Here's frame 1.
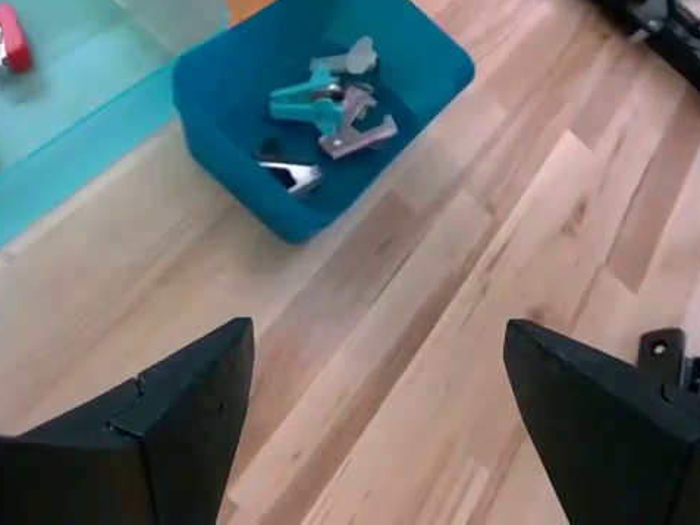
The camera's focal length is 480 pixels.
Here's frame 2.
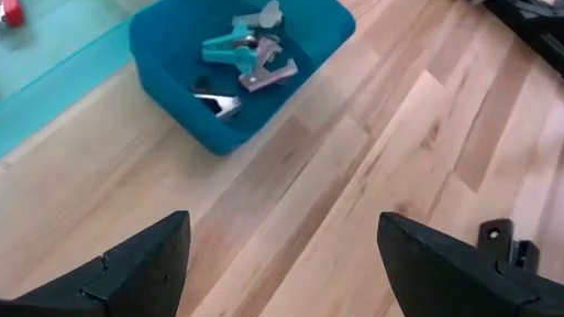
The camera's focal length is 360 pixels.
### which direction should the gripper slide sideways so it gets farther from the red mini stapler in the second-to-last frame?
right

